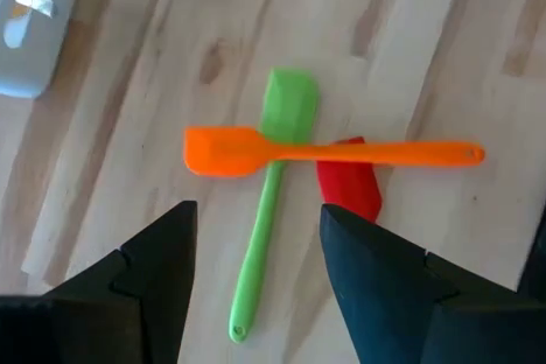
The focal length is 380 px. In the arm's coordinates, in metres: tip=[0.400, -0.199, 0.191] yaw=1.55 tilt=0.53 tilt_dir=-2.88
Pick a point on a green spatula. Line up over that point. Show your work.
Green spatula: at (268, 196)
Spot straight below the gripper: (274, 218)
Gap right in the picture ~ -0.004 m
Gap up in the picture ~ 0.017 m
Picture right, in the arm's axes = (cos(yaw), sin(yaw)) = (cos(1.55), sin(1.55)) = (0.021, 1.000)
Picture up, in the arm's axes = (-sin(yaw), cos(yaw)) = (-1.000, 0.021)
Move = gap right * picture right + gap up * picture up = -0.004 * (0.021, 1.000) + 0.017 * (-1.000, 0.021) = (-0.017, -0.004) m
New position = tip + move = (0.400, -0.199) + (-0.017, -0.004) = (0.383, -0.203) m
Distance to move = sqrt((-0.017)**2 + (-0.004)**2) = 0.017 m
Lined up to begin with (within 0.02 m)? 0.017 < 0.02, so yes
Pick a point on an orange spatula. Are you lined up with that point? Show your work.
Orange spatula: at (324, 153)
Spot straight below the gripper: (274, 218)
Gap right in the picture ~ 0.037 m
Gap up in the picture ~ 0.046 m
Picture right, in the arm's axes = (cos(yaw), sin(yaw)) = (cos(1.55), sin(1.55)) = (0.021, 1.000)
Picture up, in the arm's axes = (-sin(yaw), cos(yaw)) = (-1.000, 0.021)
Move = gap right * picture right + gap up * picture up = 0.037 * (0.021, 1.000) + 0.046 * (-1.000, 0.021) = (-0.045, 0.038) m
New position = tip + move = (0.400, -0.199) + (-0.045, 0.038) = (0.355, -0.161) m
Distance to move = sqrt((-0.045)**2 + 0.038**2) = 0.059 m
Lined up (within 0.02 m)? 0.059 >= 0.02, so no
